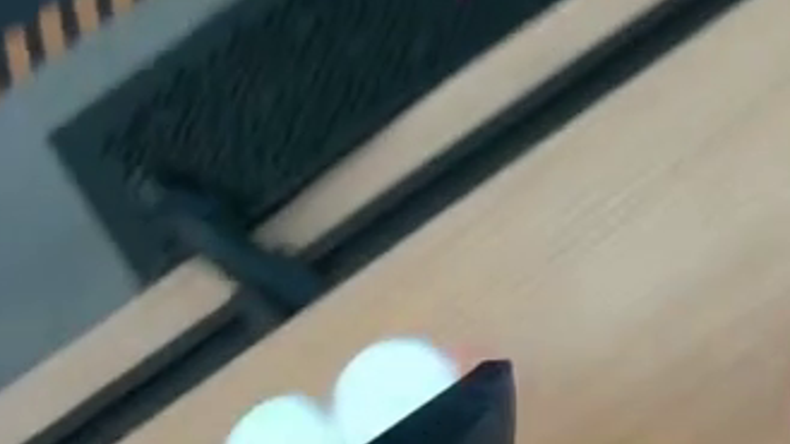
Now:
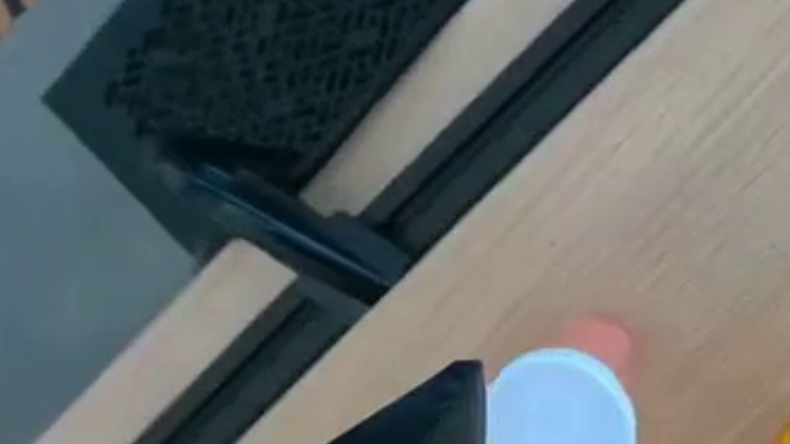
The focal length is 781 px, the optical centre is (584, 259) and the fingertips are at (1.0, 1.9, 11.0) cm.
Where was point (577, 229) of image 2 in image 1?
[465, 281]
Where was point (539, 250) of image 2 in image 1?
[430, 294]
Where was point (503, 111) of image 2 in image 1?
[429, 186]
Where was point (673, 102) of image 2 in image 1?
[558, 191]
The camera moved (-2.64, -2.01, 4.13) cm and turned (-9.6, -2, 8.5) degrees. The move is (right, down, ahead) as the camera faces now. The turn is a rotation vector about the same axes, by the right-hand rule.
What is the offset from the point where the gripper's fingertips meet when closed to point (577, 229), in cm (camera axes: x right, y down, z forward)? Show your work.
Match in image 1: (465, 281)
Lens distortion: small
With the camera's turn undone = (465, 281) rotated by (9.6, 2, -8.5) degrees = (487, 166)
Shift in x = 487 - 577 = -90 px
Pixels from centre = 487 - 584 = -97 px
Depth = (focal length * move right - pixels from centre * move ahead) / shift = (781 * (-2.64) - (-97) * 4.13) / (-90) = (-2061.84 - (-400.61)) / (-90) = -1661.23 / (-90) = 18.5 cm
Right of the camera = (x - centre x) * depth / focal length = (577 - 584) * 18.5 / 781 = -0.2 cm
Down from the camera = (y - centre y) * depth / focal length = (229 - 259) * 18.5 / 781 = -0.7 cm
Offset = (right, down, depth) - fingertips = (-0.2, -0.7, 18.5) - (1.0, 1.9, 11.0) = (-1.2, -2.6, 7.5) cm
Between the fingers? no
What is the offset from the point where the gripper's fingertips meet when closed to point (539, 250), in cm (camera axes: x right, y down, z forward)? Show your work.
Match in image 1: (430, 294)
Lens distortion: small
With the camera's turn undone = (430, 294) rotated by (9.6, 2, -8.5) degrees = (455, 184)
Shift in x = 455 - 539 = -84 px
Pixels from centre = 455 - 584 = -129 px
Depth = (focal length * move right - pixels from centre * move ahead) / shift = (781 * (-2.64) - (-129) * 4.13) / (-84) = (-2061.84 - (-532.77)) / (-84) = -1529.07 / (-84) = 18.2 cm
Right of the camera = (x - centre x) * depth / focal length = (539 - 584) * 18.2 / 781 = -1.0 cm
Down from the camera = (y - centre y) * depth / focal length = (250 - 259) * 18.2 / 781 = -0.2 cm
Offset = (right, down, depth) - fingertips = (-1.0, -0.2, 18.2) - (1.0, 1.9, 11.0) = (-2.0, -2.1, 7.2) cm
Between the fingers? no
